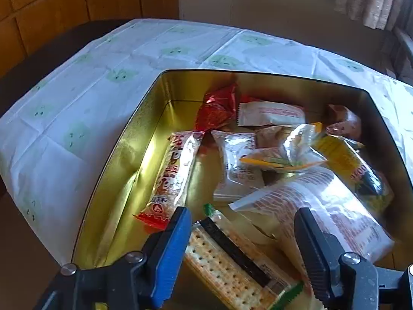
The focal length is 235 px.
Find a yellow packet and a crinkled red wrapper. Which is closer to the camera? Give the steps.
Yellow packet: pixel (349, 159), depth ≈ 21.8 cm
Crinkled red wrapper: pixel (216, 109), depth ≈ 26.9 cm
Depths: 21.8 < 26.9
Answer: yellow packet
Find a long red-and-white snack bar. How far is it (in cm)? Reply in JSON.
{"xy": [173, 173], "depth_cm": 20.2}
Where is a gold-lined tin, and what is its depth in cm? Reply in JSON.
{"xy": [117, 159], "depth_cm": 19.9}
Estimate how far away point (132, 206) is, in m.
0.212
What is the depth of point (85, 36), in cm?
53.3
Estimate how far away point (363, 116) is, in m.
0.279
